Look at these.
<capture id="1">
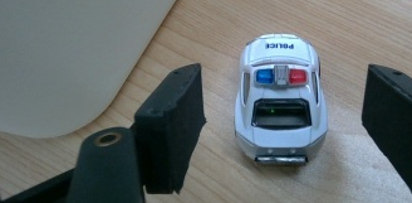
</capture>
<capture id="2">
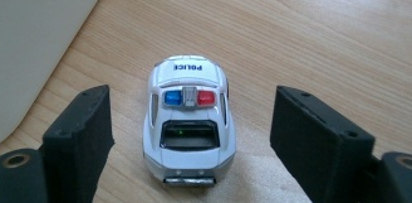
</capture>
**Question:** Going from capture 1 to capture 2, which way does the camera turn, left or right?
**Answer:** Right.

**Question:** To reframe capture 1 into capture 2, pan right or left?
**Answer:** Right.

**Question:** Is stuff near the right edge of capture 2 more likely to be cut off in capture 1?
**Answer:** Yes.

